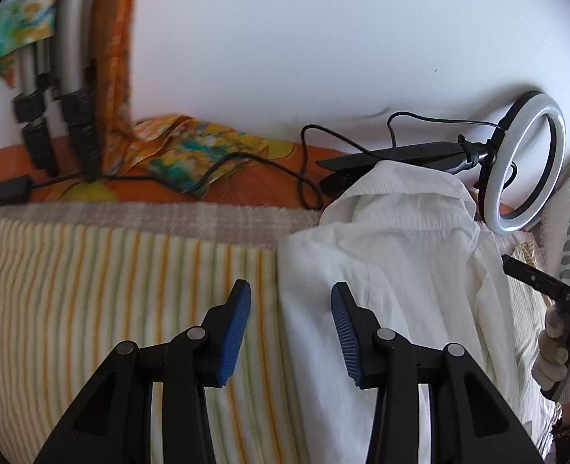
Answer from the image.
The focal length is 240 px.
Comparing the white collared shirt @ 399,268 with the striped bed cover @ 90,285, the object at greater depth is the white collared shirt.
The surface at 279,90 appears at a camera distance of 16.5 cm.
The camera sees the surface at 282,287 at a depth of 12.5 cm.
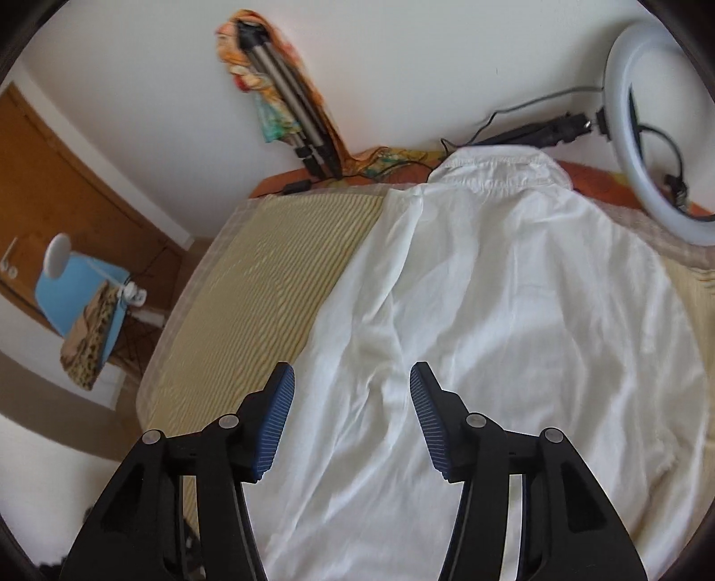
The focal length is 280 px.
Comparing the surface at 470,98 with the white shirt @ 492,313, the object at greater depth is the surface at 470,98.
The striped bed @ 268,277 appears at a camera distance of 37.4 cm.
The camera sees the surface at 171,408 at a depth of 34.9 cm.
